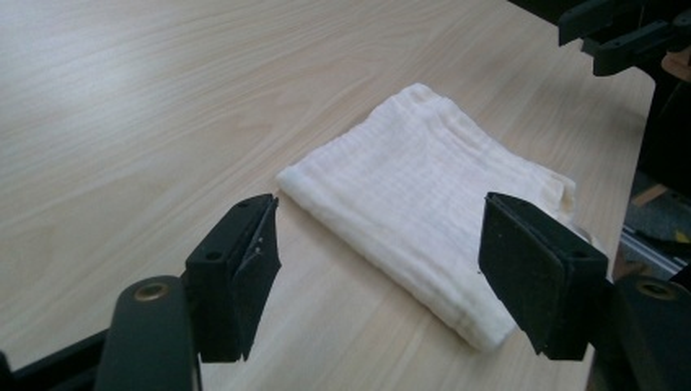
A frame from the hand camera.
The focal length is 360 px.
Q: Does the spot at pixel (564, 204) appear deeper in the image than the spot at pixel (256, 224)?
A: Yes
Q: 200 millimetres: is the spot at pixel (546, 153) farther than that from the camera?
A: Yes
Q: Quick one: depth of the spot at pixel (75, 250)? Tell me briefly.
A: 169 millimetres from the camera.
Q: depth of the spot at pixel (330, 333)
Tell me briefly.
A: The spot at pixel (330, 333) sits about 172 millimetres away.
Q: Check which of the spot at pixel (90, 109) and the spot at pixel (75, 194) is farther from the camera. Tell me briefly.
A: the spot at pixel (90, 109)
